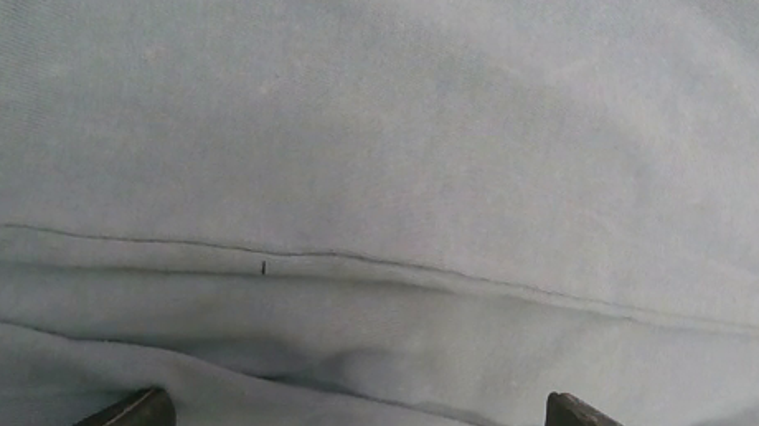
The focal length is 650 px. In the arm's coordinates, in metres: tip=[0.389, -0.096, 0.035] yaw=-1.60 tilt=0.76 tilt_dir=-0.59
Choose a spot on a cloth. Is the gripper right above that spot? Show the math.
Cloth: pixel (365, 177)
Spot straight below the gripper: (318, 374)
Offset right in the image ≈ 0.014 m
Offset up in the image ≈ 0.051 m
Image right, in the arm's axes = (cos(yaw), sin(yaw)) = (cos(-1.60), sin(-1.60)) = (-0.029, -1.000)
Image up, in the arm's axes = (-sin(yaw), cos(yaw)) = (1.000, -0.029)
Move = offset right × image right + offset up × image up = 0.014 × (-0.029, -1.000) + 0.051 × (1.000, -0.029) = (0.051, -0.015) m
Goal = tip + move = (0.389, -0.096) + (0.051, -0.015) = (0.440, -0.111) m
Distance to move = √(0.051² + (-0.015)²) = 0.053 m
Lined up (within 0.02 m)? 0.053 ≥ 0.02, so no
